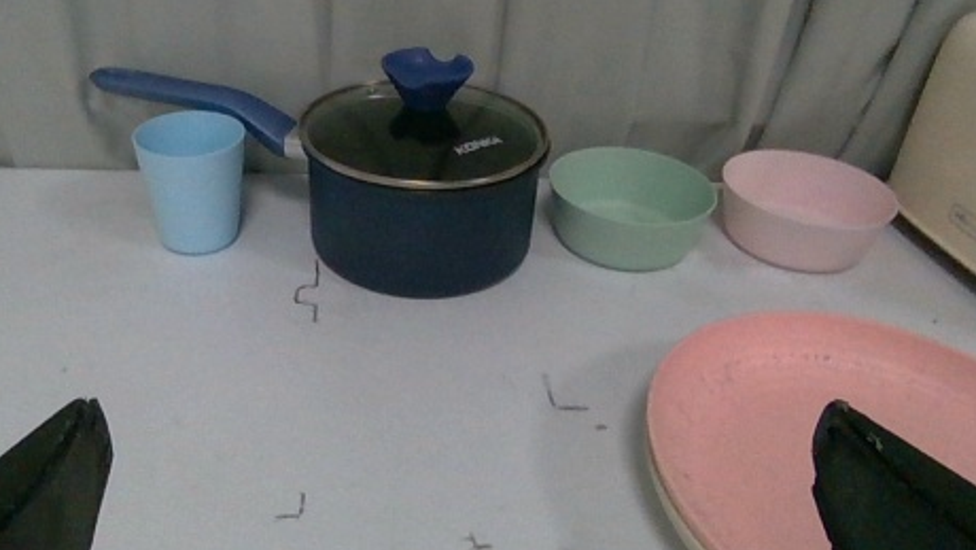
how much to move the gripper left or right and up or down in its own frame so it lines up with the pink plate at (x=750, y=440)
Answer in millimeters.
right 192 millimeters, then down 246 millimeters

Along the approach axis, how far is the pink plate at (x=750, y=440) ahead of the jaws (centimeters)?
approx. 24.8 centimeters

